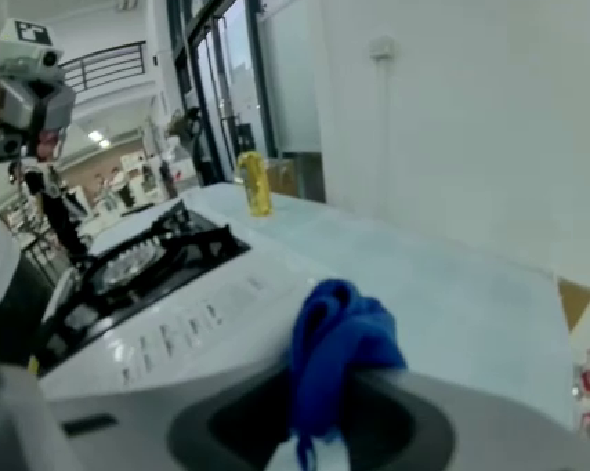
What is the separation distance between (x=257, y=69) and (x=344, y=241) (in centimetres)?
201.8

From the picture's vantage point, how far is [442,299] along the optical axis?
191 millimetres

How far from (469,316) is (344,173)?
1.018 metres

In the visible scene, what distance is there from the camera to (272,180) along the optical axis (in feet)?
4.879

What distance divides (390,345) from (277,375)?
2.28 inches

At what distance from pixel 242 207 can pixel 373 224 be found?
360mm

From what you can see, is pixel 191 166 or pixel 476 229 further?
pixel 476 229

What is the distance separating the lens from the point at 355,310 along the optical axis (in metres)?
0.101

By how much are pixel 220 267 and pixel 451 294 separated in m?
0.244

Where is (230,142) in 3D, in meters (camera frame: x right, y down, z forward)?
(-0.851, -1.210, 2.591)

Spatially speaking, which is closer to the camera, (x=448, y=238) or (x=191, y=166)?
(x=191, y=166)

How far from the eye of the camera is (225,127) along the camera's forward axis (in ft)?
8.244

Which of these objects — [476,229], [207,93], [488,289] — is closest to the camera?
[488,289]

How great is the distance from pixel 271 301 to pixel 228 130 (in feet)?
9.335

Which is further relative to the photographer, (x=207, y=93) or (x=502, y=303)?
(x=207, y=93)

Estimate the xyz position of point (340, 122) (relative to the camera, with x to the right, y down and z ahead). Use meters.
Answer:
(0.220, -0.575, 0.974)

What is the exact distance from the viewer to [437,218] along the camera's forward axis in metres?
0.774

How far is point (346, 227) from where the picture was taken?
379 millimetres

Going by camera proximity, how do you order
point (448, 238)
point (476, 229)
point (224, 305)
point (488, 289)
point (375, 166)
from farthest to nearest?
1. point (375, 166)
2. point (448, 238)
3. point (476, 229)
4. point (488, 289)
5. point (224, 305)

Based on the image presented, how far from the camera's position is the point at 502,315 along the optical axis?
14.9 cm

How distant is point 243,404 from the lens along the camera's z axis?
0.060 metres

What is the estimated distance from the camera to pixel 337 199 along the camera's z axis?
3.934 feet

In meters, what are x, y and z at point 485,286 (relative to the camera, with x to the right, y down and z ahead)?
(0.233, 0.058, 0.190)
